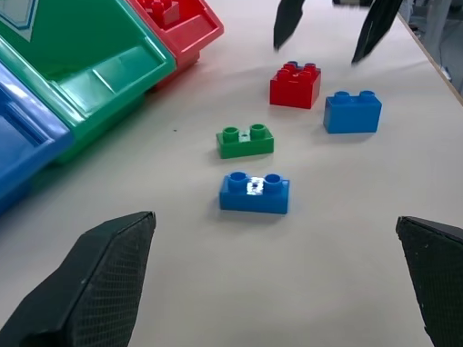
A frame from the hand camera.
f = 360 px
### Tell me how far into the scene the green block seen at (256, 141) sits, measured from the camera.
21.1 cm, roughly.

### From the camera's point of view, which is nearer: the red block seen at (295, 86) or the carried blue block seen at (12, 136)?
The carried blue block, it seems.

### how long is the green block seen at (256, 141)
Looks like 3.3 cm.

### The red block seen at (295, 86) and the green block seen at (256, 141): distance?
~7.7 cm

